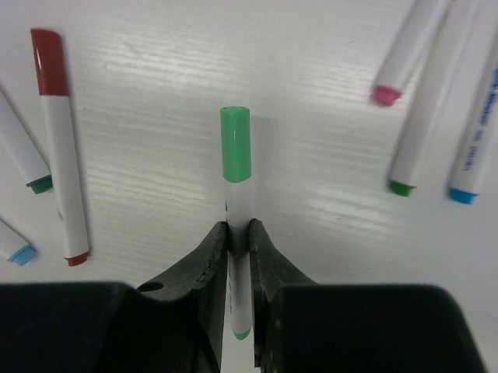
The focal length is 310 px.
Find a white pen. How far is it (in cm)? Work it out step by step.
Pixel: (415, 36)
Edges: (394, 41), (422, 55)
Apparent span = sqrt((422 - 394)^2 + (55 - 41)^2) = 31 px
Actual span: about 1.4 cm
Depth = focal length * actual span / apparent span = 310 * 1.4 / 31 = 14.0 cm
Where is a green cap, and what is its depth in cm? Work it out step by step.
Pixel: (236, 122)
Edges: (234, 106), (237, 181)
Apparent span = sqrt((237 - 234)^2 + (181 - 106)^2) = 75 px
Actual span: about 3.1 cm
Depth = focal length * actual span / apparent span = 310 * 3.1 / 75 = 12.8 cm
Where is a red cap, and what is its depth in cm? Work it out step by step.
Pixel: (47, 42)
Edges: (45, 29), (54, 95)
Apparent span = sqrt((54 - 45)^2 + (95 - 29)^2) = 67 px
Actual span: about 3.0 cm
Depth = focal length * actual span / apparent span = 310 * 3.0 / 67 = 13.9 cm
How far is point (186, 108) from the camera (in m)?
0.156
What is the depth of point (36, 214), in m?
0.172
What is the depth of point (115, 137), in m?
0.160
